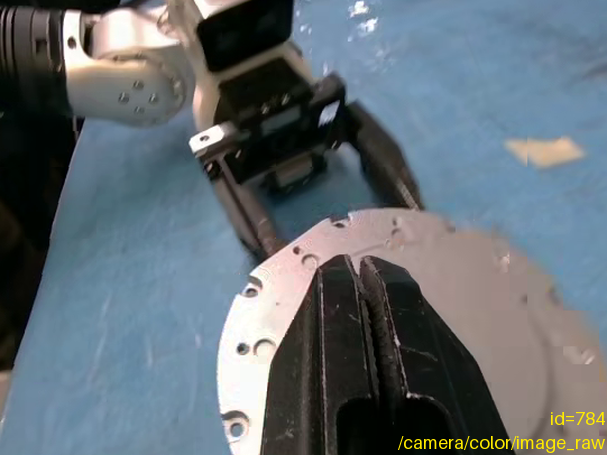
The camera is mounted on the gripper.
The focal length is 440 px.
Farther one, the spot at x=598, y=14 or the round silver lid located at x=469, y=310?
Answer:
The spot at x=598, y=14
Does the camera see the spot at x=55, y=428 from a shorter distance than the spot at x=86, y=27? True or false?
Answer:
True
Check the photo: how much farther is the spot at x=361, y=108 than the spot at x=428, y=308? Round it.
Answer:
About 13 centimetres
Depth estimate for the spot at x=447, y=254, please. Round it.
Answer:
About 11 centimetres
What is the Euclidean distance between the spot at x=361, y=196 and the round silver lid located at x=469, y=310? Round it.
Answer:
About 12 centimetres
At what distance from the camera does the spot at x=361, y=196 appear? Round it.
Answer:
About 21 centimetres
